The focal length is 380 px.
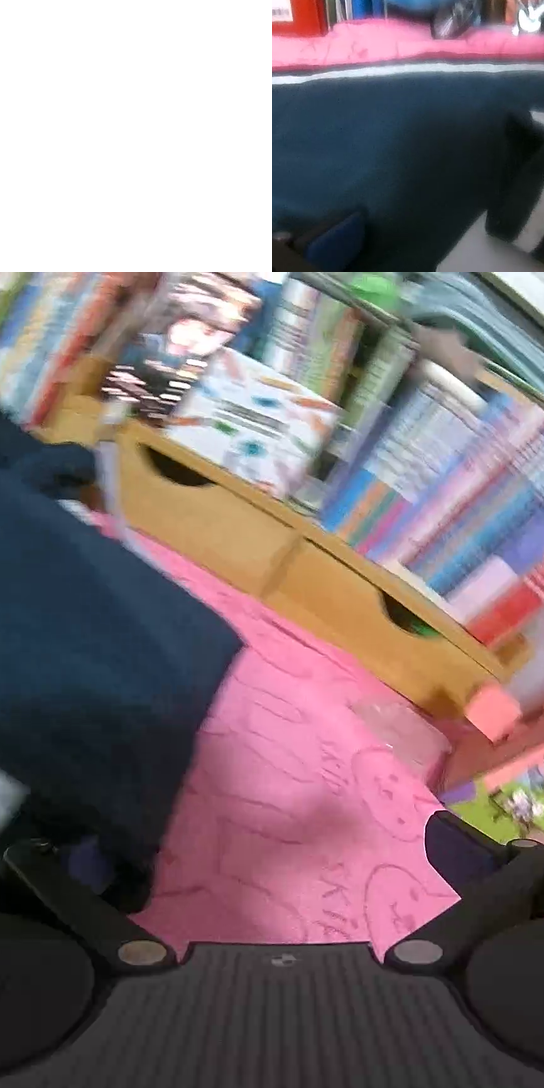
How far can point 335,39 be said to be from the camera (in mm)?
305

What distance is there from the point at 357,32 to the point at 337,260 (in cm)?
23.6

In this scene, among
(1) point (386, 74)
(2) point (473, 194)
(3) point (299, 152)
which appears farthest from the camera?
(1) point (386, 74)

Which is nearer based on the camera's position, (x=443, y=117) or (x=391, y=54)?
(x=443, y=117)

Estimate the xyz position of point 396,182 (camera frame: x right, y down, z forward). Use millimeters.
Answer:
(-5, 20, 161)

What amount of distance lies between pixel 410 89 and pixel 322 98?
5.5cm

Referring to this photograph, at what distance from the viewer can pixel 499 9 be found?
29.8 cm

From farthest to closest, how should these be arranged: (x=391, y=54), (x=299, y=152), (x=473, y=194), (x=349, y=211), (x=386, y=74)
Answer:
1. (x=391, y=54)
2. (x=386, y=74)
3. (x=299, y=152)
4. (x=473, y=194)
5. (x=349, y=211)

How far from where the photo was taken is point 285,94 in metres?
0.238

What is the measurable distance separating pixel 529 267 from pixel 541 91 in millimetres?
111

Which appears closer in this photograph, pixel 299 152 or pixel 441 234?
pixel 441 234

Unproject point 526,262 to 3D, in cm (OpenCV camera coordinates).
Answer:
(4.1, 4.6, 12.6)

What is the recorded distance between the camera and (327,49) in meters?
0.295

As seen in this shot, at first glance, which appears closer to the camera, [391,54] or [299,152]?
[299,152]

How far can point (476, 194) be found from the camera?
15.6 centimetres

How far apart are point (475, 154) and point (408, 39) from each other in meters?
0.156

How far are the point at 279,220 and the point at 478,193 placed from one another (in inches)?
3.31

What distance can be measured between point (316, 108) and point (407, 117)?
5.9 cm

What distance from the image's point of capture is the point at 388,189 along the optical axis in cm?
15.8

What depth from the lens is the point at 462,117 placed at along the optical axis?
0.191 metres

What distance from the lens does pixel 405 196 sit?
0.155m

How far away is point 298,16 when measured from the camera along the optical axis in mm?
319

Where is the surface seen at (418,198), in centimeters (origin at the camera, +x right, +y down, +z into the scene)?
(0.4, 2.6, 15.5)
